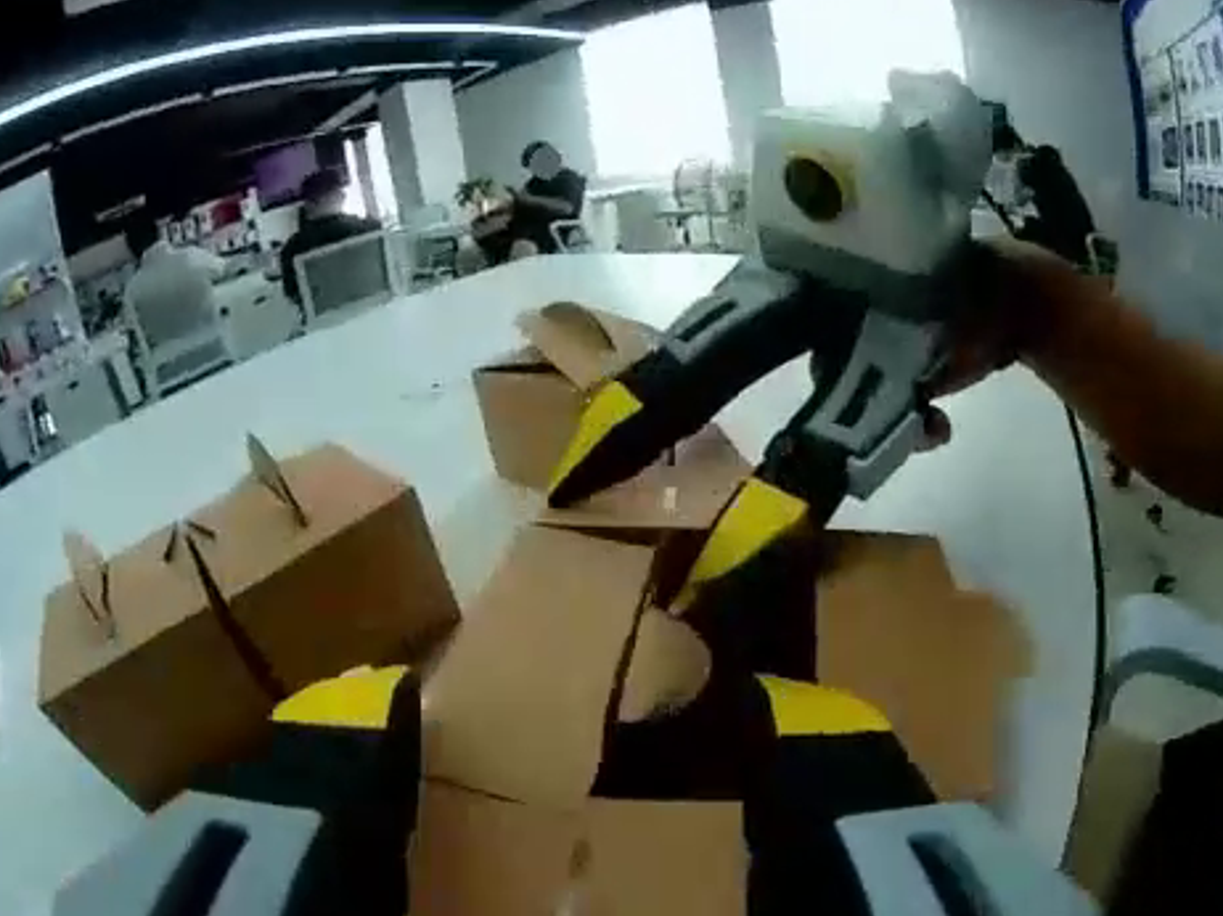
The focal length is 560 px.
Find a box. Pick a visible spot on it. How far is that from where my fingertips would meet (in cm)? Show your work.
Where the fingertips would meet: pixel (557, 642), depth ≈ 12.4 cm
Box: pixel (530, 393), depth ≈ 33.5 cm
Forward = object depth - fingertip depth = 33.5 - 12.4 = 21.1 cm
Right of the fingertips ≈ -2.0 cm
Down from the fingertips ≈ -7.1 cm
Distance = √(forward² + right² + down²) = √(21.1² + (-2.0)² + (-7.1)²) = 22.4 cm
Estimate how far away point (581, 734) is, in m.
0.116
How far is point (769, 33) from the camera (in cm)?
345.9
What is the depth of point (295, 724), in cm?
7.9
